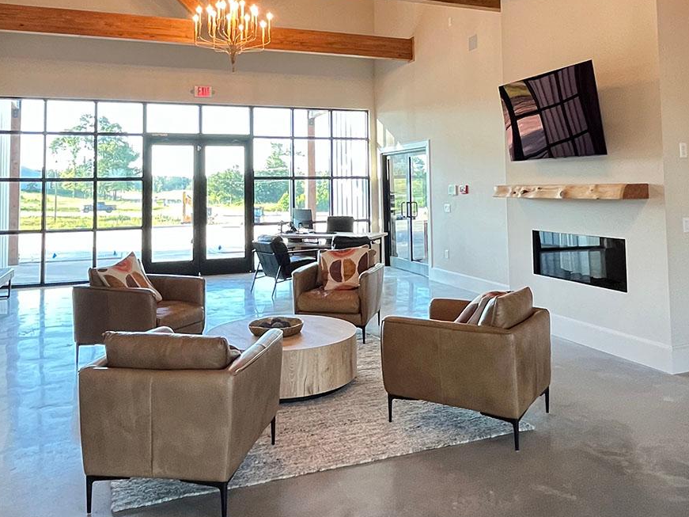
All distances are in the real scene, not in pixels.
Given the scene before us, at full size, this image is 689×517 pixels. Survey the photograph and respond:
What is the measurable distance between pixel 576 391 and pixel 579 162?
2.16 meters

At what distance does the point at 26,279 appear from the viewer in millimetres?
9019

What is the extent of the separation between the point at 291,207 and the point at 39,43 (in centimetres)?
494

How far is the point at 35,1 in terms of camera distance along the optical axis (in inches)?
335

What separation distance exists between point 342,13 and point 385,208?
3.87 m

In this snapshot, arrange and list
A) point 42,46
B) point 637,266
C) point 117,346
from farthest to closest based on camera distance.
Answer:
point 42,46
point 637,266
point 117,346

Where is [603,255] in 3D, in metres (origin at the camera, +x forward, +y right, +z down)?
(4.60, 2.28, -0.03)

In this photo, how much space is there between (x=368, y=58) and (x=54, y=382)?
26.0ft

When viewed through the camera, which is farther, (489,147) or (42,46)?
(42,46)

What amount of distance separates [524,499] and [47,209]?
907cm

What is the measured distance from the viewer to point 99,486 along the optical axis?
2.64 metres

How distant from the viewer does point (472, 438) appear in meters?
3.03

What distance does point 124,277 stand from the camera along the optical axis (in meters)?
4.62

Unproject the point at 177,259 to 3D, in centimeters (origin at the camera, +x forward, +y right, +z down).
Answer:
(985, -305, 1)

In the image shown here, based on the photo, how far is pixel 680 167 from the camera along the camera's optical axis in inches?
158

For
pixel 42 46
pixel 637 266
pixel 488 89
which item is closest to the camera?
pixel 637 266

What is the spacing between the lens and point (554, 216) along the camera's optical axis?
511 cm

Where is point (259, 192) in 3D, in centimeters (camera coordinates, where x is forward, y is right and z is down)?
(1024, -164, -126)

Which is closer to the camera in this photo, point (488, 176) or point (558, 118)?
point (558, 118)

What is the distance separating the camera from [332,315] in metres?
4.96

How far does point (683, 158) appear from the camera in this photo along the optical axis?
4007 mm

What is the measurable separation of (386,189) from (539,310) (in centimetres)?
757
